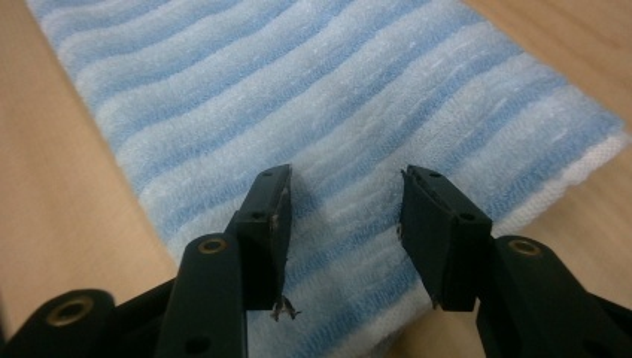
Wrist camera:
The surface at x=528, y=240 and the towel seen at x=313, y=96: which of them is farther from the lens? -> The towel seen at x=313, y=96.
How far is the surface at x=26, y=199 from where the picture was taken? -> About 15.0 cm.
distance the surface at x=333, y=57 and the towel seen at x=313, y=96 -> About 2.3 cm.
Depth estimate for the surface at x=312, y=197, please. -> About 10.5 cm.
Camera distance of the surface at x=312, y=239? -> About 9.8 cm.
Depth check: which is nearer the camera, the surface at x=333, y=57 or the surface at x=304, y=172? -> The surface at x=304, y=172.
